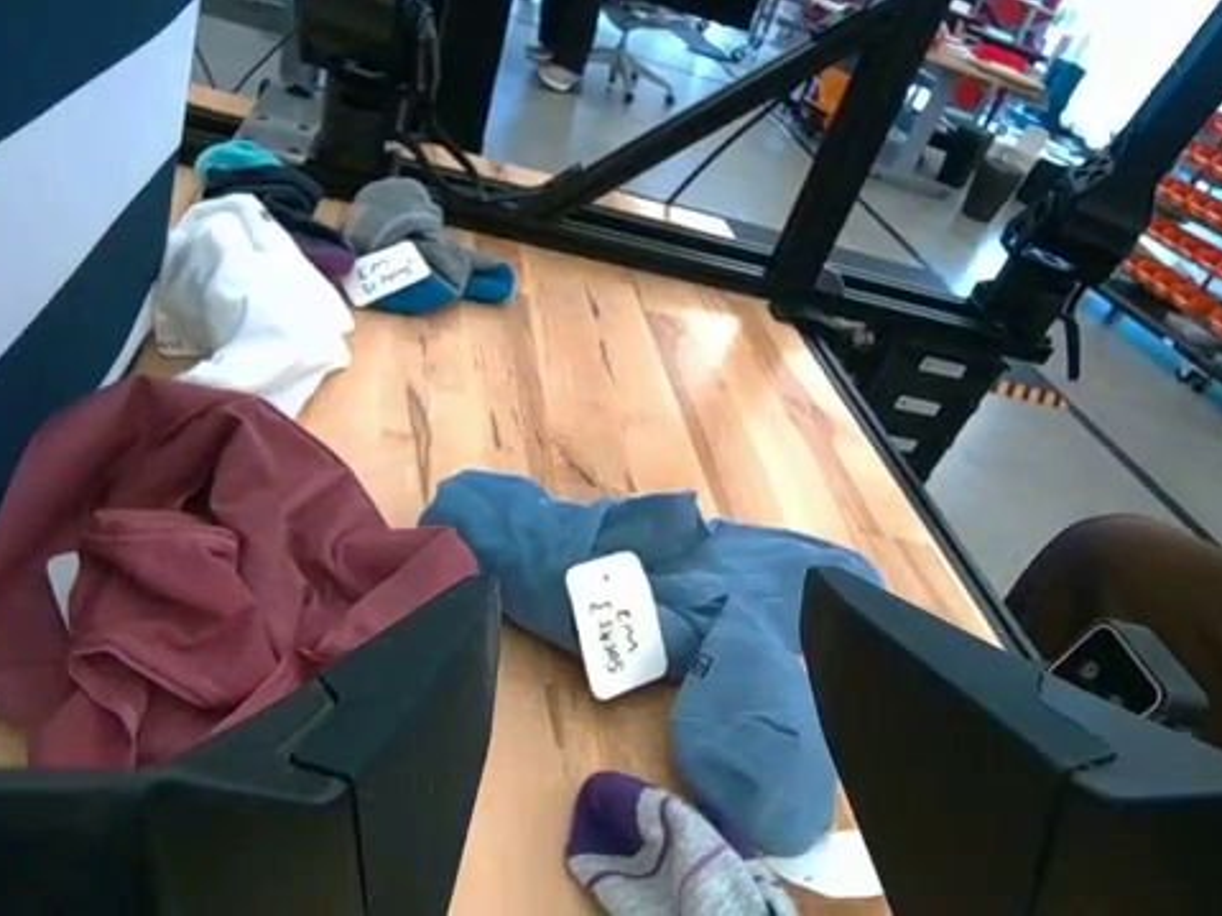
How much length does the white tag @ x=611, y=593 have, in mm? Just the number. 51
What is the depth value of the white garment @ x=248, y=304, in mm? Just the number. 386
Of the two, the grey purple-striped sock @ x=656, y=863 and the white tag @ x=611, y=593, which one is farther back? white tag
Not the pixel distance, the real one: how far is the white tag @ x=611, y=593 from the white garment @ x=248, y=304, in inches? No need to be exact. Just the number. 9
